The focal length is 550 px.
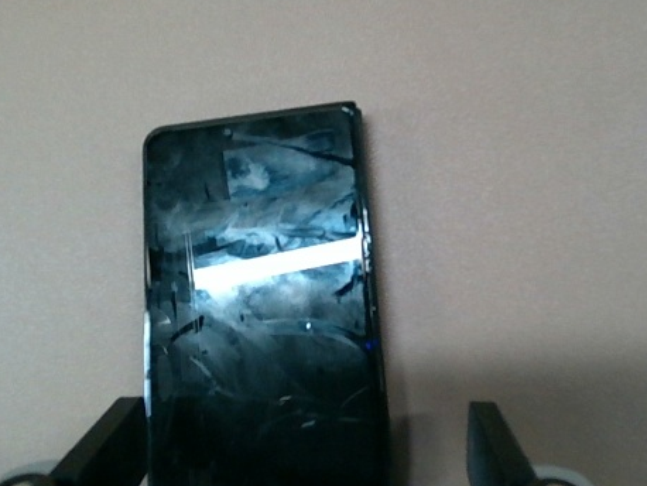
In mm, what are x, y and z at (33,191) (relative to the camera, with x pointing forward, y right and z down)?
(198, -103, -19)

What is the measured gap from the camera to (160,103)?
194 mm

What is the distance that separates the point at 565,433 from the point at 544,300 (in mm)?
39

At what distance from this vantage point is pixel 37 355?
190mm

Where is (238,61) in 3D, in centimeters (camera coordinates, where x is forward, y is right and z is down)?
(19.1, -3.0, -6.4)

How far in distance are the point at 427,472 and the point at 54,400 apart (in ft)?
0.41

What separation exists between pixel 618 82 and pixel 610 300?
0.07 meters

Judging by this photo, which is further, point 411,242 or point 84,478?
point 411,242

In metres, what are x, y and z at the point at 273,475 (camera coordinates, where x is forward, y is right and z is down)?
(0.155, -0.014, 0.064)

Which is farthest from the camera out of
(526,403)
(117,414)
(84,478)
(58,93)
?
(58,93)

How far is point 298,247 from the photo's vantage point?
0.16m

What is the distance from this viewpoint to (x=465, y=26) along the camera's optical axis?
7.03 inches

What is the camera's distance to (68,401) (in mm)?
187

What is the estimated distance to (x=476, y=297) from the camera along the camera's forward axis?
0.553ft

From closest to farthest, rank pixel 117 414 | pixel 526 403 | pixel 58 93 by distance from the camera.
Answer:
pixel 117 414
pixel 526 403
pixel 58 93

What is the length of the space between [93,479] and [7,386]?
0.289 ft

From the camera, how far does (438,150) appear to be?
0.18m

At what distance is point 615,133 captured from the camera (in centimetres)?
16.7

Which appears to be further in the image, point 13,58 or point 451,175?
point 13,58

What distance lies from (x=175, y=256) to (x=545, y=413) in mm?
120

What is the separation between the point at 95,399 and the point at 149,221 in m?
0.06

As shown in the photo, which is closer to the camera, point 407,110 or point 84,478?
point 84,478

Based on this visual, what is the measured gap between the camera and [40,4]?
20.6 cm
